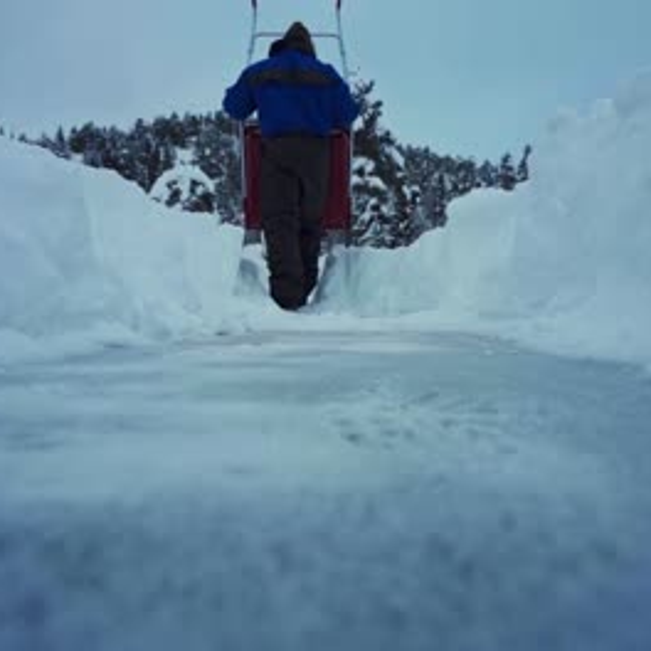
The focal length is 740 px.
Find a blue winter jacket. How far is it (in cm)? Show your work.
Pixel: (292, 97)
Edges: (228, 90), (356, 104)
Size in pixels = √((356 − 228)² + (104 − 90)²) = 129 px
Actual size ≈ 76.9 cm
Distance = focal length × actual size ÷ size in pixels = 740 × 76.9 ÷ 129 = 441.1 cm
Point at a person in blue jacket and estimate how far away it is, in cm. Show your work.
Pixel: (292, 154)
Edges: (294, 23), (294, 309)
Size in pixels = 309 − 23 = 286 px
Actual size ≈ 174.2 cm
Distance = focal length × actual size ÷ size in pixels = 740 × 174.2 ÷ 286 = 450.7 cm
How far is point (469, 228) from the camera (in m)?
4.853
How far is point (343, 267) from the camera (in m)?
5.155
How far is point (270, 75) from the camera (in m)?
4.333
